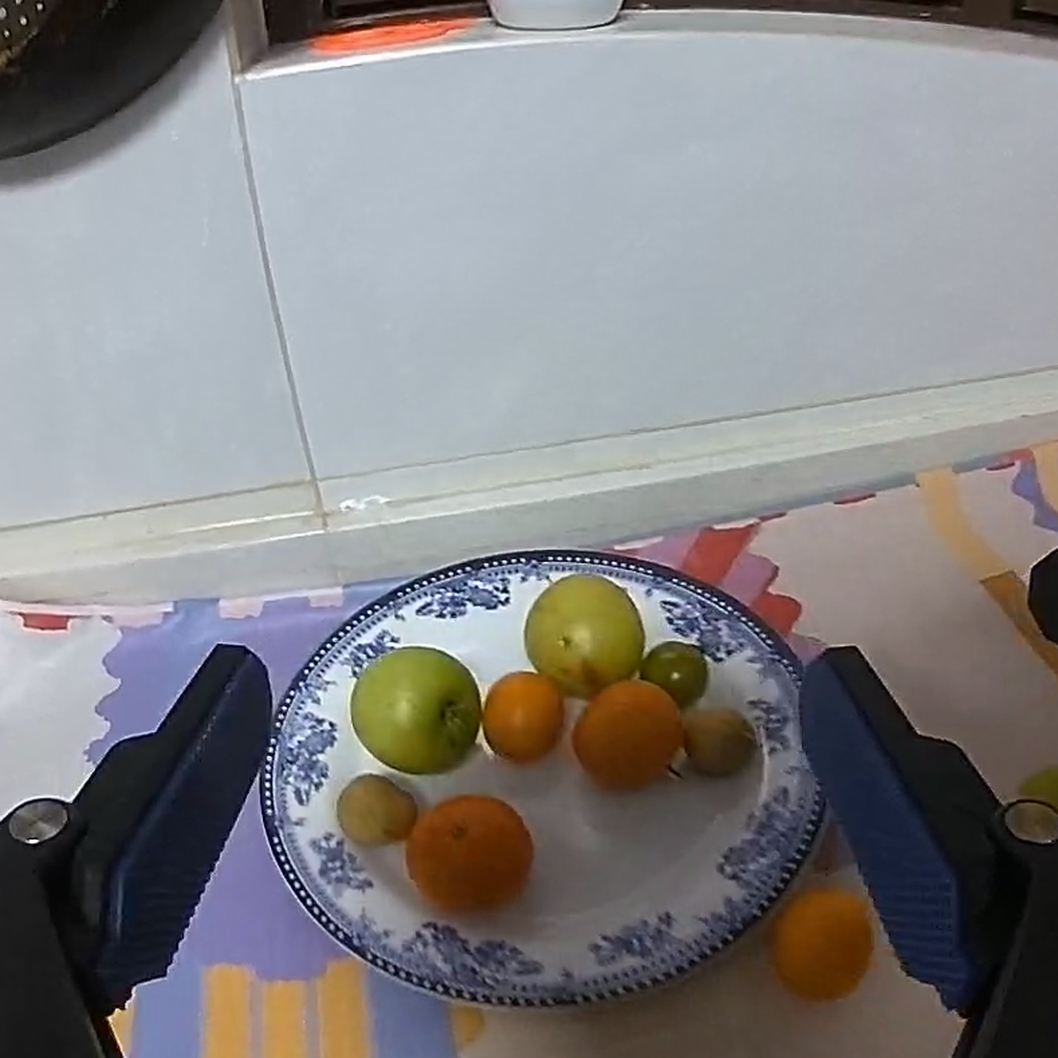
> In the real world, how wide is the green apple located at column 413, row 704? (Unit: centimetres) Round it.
5cm
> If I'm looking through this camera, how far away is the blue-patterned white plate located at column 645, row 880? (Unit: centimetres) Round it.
25cm
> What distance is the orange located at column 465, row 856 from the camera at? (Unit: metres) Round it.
0.24m
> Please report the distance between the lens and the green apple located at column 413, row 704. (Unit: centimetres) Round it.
28cm
